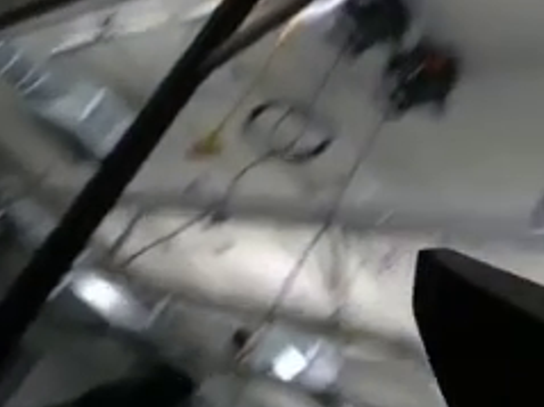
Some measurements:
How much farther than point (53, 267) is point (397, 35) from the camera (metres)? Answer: 1.51
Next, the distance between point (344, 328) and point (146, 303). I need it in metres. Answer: 1.71
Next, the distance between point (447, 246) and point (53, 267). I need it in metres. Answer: 2.61
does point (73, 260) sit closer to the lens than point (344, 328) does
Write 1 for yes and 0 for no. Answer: 1
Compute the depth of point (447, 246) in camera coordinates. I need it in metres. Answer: 3.28
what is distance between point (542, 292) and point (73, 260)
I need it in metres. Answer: 0.82
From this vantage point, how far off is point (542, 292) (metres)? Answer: 0.10
